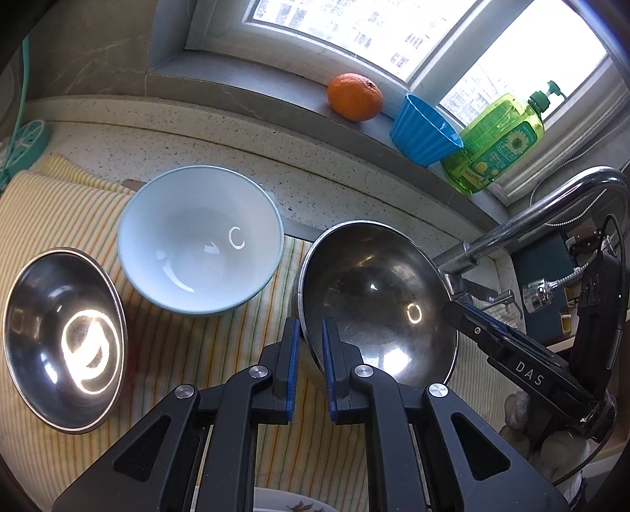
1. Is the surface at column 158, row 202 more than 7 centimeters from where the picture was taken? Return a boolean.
true
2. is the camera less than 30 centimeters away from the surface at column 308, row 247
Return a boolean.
true
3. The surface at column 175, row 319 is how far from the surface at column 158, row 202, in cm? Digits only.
8.6
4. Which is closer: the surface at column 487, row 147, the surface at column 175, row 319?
surface at column 175, row 319
